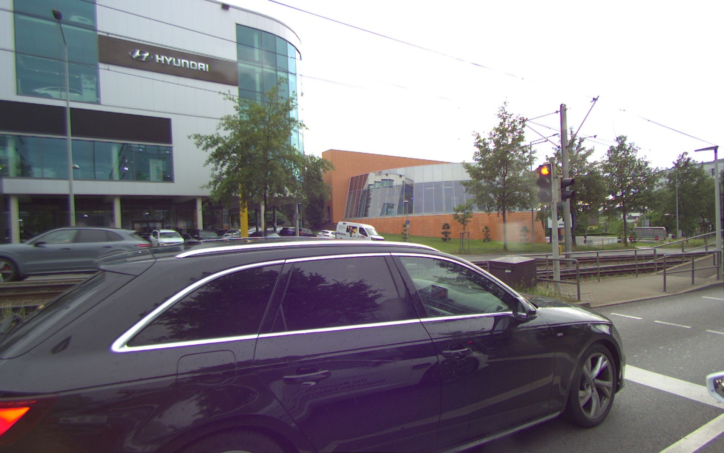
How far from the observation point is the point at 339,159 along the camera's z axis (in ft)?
210

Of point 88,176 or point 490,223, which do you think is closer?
point 88,176

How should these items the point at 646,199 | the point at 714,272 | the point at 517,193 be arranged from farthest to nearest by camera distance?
the point at 646,199 → the point at 517,193 → the point at 714,272

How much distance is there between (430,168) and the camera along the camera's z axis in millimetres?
55078

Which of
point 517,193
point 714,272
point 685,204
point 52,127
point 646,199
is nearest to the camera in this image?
point 714,272

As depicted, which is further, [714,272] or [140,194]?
[140,194]

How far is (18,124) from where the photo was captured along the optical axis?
1015 inches

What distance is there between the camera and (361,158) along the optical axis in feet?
220

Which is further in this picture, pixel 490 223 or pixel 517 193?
pixel 490 223

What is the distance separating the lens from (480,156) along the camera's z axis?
3588 cm

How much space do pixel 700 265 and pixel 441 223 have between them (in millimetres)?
33707

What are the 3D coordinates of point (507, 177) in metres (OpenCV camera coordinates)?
(14.09, -4.84, 36.60)

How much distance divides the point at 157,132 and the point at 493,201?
32.0 metres

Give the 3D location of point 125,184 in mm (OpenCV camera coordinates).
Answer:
(-18878, -3406, 29244)

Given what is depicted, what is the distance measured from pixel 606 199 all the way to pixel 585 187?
8.62 meters

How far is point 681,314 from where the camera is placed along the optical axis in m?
6.88

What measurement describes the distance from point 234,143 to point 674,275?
75.1 ft

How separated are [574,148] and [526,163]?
10.6 meters

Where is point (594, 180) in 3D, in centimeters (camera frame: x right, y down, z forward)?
(2636, -537, 4261)

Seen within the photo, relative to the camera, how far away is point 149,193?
36.5 m

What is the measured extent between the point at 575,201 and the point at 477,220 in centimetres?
1362

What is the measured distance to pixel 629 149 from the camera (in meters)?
48.2

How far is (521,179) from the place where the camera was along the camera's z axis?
34.2m
